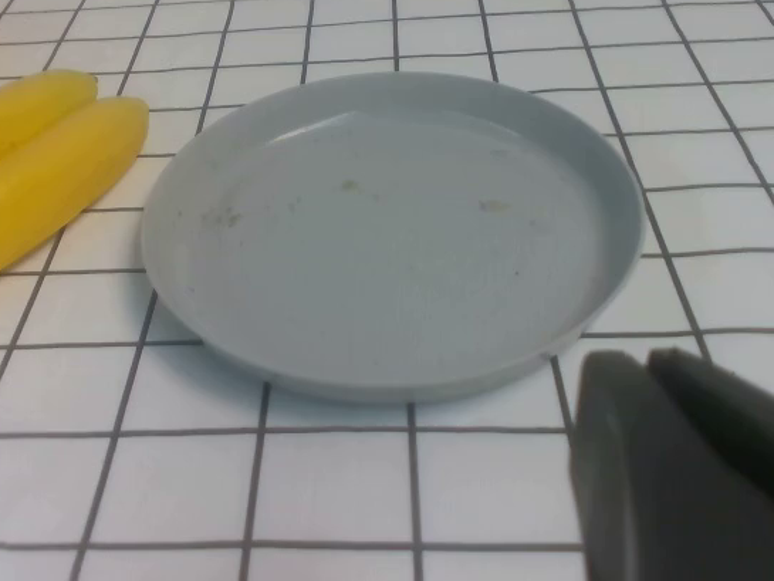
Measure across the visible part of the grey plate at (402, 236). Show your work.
Physical size ≈ 18.8 cm
Opposite edges: (142, 237), (642, 237)
Size in pixels = 642 - 142 = 500 px
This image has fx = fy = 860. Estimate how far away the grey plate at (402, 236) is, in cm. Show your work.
Distance from the camera = focal length × physical size / size in pixels = 860 × 18.8 / 500 = 32.3 cm
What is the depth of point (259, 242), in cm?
35.5
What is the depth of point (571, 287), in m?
0.319
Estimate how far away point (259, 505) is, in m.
0.265
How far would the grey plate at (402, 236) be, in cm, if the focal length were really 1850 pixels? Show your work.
Distance from the camera = focal length × physical size / size in pixels = 1850 × 18.8 / 500 = 69.6 cm
